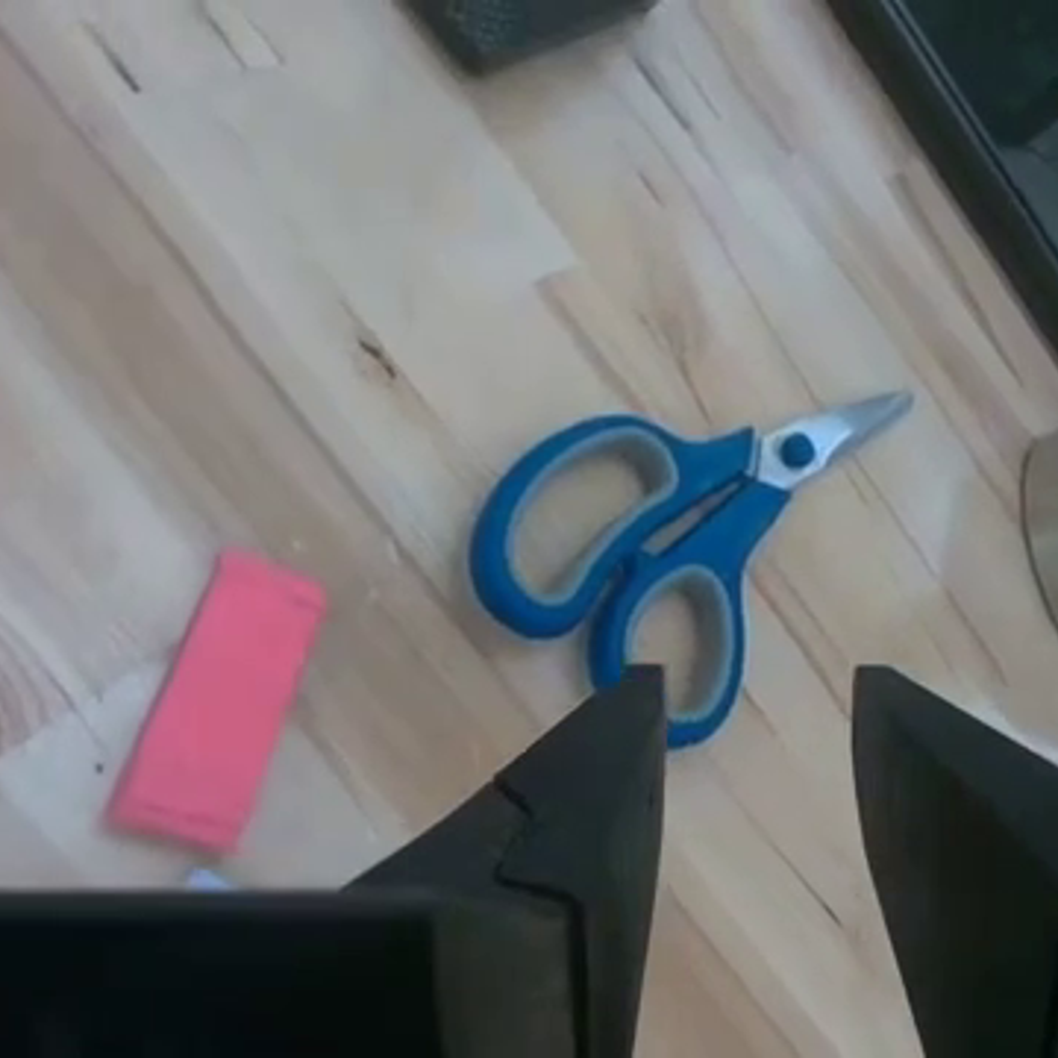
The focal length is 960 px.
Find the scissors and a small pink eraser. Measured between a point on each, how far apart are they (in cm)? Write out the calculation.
Scissors: pixel (736, 471), depth ≈ 25.2 cm
Small pink eraser: pixel (186, 792), depth ≈ 15.0 cm
Offset in the image plane ≈ 11.0 cm
Depth offset = 25.2 − 15.0 = 10.2 cm
Distance = √(offset in the image plane² + depth offset²) = √(11.0² + 10.2²) = 15.0 cm
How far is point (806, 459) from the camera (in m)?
0.275
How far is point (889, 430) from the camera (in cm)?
32.2
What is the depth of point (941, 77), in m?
0.406
